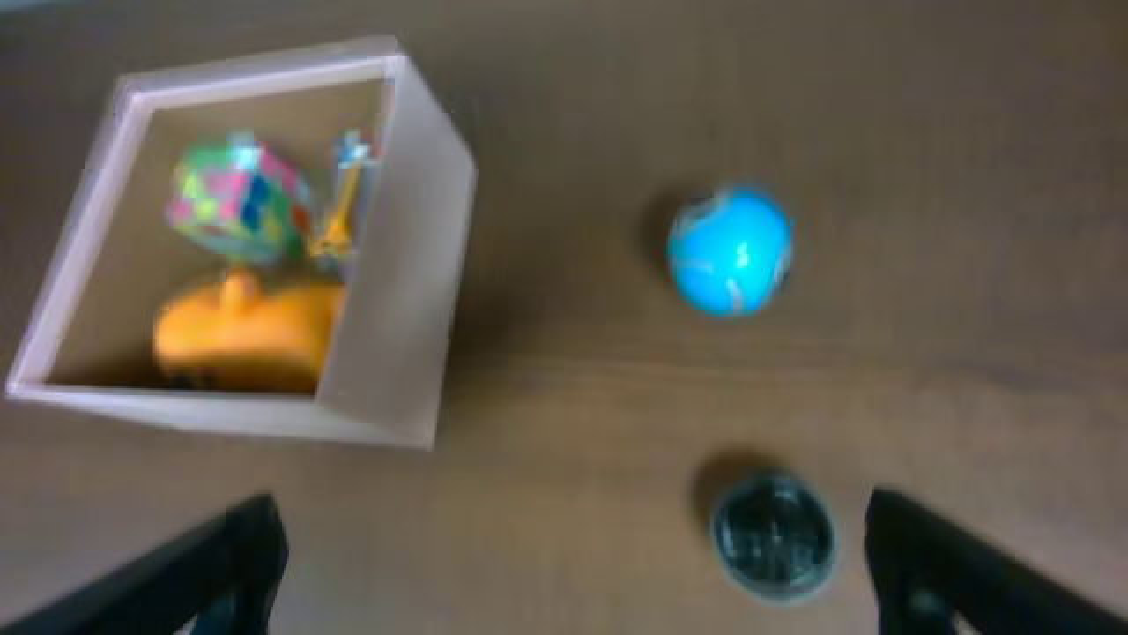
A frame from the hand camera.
**Question:** What is the camera-relative position of the blue ball, in cm, with the axes x right, y down, z forward?
**Answer:** [7.7, -3.6, 25.7]

**Question:** Determine the vector, in cm, from the camera's origin to the yellow toy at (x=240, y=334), with components along x right, y down, z forward.
**Answer:** [-17.1, 1.0, 30.5]

